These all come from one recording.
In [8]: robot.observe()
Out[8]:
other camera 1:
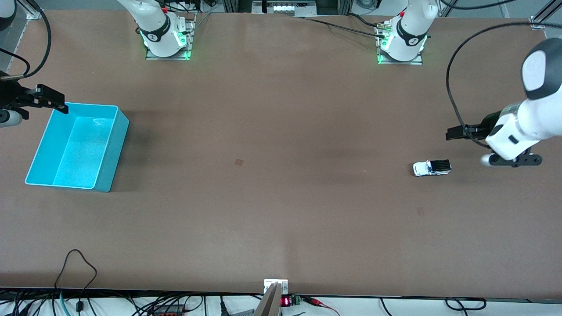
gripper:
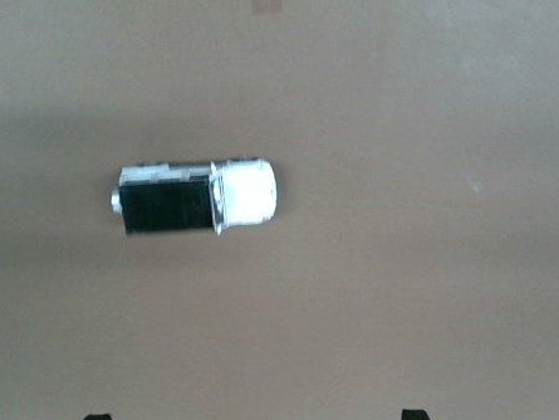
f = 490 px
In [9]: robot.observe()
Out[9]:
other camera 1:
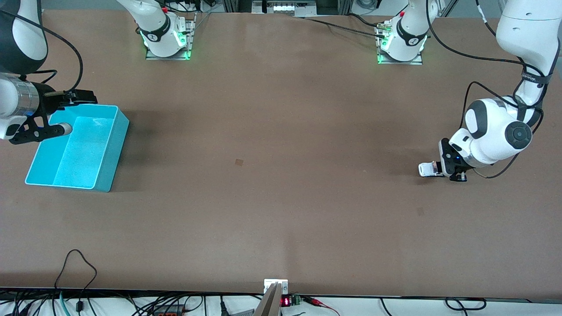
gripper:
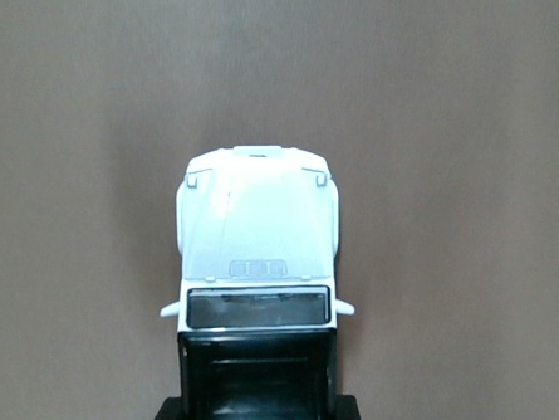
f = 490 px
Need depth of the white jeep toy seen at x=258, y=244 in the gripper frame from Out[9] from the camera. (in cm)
That's 14.4 cm.

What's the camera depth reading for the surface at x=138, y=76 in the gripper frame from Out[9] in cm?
About 17.3 cm from the camera.

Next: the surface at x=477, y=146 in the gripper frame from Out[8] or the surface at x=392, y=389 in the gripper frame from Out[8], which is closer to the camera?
I'd say the surface at x=477, y=146 in the gripper frame from Out[8].

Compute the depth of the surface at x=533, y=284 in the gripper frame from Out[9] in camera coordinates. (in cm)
Roughly 18.1 cm.

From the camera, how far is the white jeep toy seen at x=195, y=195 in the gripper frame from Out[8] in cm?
Its depth is about 38.3 cm.

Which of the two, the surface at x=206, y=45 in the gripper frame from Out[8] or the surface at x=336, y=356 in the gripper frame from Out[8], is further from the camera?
I think the surface at x=336, y=356 in the gripper frame from Out[8].

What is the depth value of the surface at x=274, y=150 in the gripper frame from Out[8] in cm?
Close to 42.3 cm.

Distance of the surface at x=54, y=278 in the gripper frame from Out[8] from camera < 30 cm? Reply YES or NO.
NO

